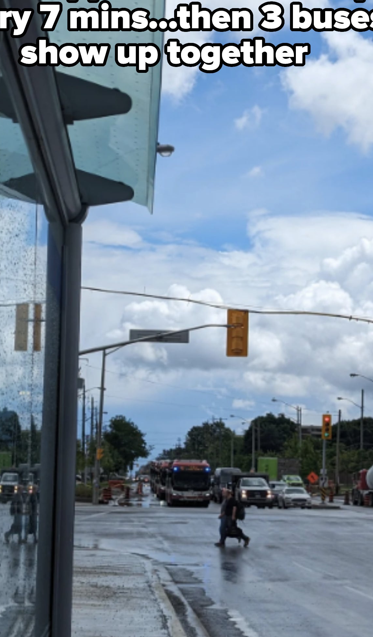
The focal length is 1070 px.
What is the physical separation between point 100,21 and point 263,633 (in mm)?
11634

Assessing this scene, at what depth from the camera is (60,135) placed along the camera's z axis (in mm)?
3409

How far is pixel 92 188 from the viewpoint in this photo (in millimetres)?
4354

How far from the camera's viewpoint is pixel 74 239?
4.20 m

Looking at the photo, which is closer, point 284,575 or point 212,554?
point 284,575

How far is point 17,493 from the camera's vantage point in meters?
2.56

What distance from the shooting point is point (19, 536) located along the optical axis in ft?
8.79

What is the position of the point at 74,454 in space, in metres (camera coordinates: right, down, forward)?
(-0.42, 0.51, 3.97)

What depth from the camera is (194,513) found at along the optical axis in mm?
47467

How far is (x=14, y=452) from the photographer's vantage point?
8.18 feet

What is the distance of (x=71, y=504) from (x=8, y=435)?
5.49ft

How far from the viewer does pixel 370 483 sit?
6574 cm

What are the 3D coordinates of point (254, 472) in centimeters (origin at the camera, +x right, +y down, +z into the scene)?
(456, 1033, 7146)

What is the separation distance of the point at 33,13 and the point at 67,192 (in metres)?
1.30

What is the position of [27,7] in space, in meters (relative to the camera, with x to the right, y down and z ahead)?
(-0.38, -0.74, 2.60)

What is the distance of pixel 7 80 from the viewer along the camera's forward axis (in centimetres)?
241

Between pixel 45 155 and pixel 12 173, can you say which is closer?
pixel 12 173

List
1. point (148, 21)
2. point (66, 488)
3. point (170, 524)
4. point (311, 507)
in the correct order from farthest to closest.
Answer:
point (311, 507), point (170, 524), point (66, 488), point (148, 21)

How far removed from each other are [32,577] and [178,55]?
169cm

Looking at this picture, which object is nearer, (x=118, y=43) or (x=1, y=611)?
(x=1, y=611)

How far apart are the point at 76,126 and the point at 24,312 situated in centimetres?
119

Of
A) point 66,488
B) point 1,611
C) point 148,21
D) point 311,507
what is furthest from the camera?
point 311,507

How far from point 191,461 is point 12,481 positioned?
5650cm
